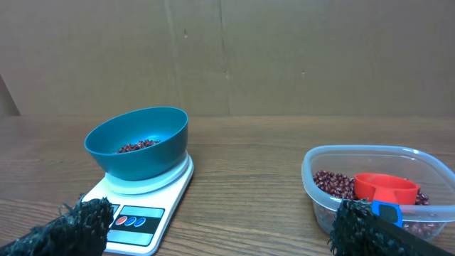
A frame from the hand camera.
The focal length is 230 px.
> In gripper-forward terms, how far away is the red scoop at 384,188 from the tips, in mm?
Roughly 132 mm ahead of the tips.
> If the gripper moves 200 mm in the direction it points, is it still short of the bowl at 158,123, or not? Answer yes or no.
Yes.
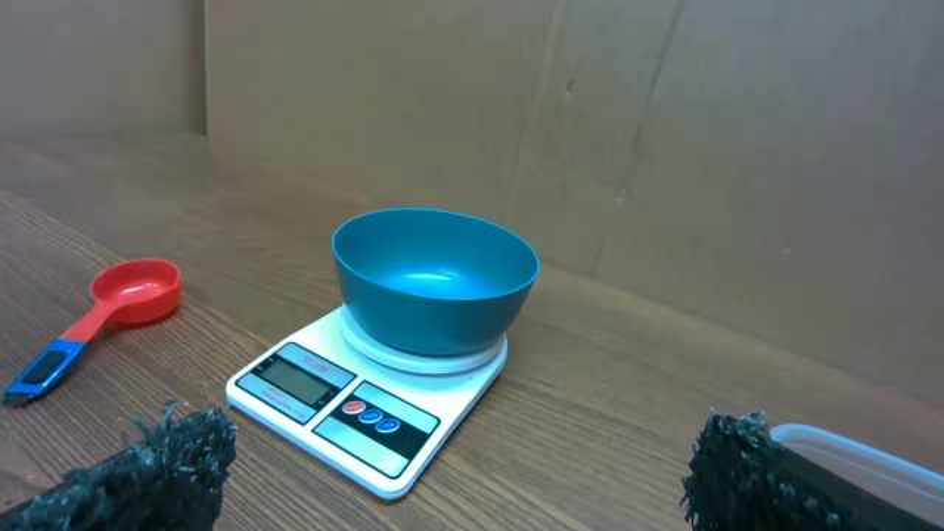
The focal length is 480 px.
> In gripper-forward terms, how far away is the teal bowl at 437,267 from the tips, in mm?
Roughly 353 mm ahead of the tips.
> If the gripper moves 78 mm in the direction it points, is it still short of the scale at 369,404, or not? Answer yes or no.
Yes.
